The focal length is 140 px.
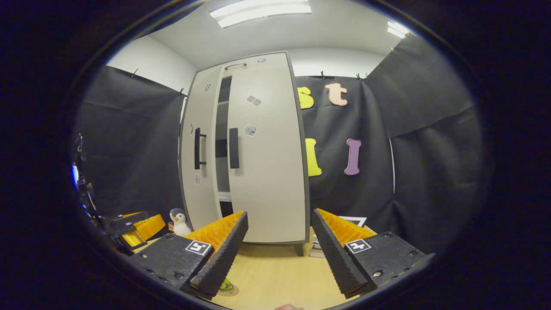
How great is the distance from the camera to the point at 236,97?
19.17 inches

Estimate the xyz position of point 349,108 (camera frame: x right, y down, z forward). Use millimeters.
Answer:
(594, -459, 943)

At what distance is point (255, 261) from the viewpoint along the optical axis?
0.427m

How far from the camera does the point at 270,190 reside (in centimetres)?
44.0

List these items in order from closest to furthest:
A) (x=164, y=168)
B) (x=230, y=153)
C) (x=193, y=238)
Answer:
1. (x=193, y=238)
2. (x=230, y=153)
3. (x=164, y=168)

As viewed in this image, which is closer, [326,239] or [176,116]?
[326,239]

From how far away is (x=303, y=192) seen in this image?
0.434 meters

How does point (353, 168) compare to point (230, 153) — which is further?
point (353, 168)

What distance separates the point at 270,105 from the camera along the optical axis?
18.31 inches

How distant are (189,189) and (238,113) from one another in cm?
38.0

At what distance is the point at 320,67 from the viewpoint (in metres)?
1.064

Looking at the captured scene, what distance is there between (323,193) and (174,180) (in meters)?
1.251

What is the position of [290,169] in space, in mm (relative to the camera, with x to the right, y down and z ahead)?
(46, 42, 440)

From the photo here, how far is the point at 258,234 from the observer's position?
0.437m

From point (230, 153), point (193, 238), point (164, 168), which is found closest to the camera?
point (193, 238)

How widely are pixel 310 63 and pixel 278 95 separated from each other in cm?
113.1

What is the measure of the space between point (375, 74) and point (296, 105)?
1.018 m

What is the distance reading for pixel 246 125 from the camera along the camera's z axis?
1.524ft

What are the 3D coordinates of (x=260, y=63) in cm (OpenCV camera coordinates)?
(-7.8, -51.8, 50.7)

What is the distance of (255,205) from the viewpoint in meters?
0.441

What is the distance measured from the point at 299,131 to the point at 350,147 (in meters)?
0.677
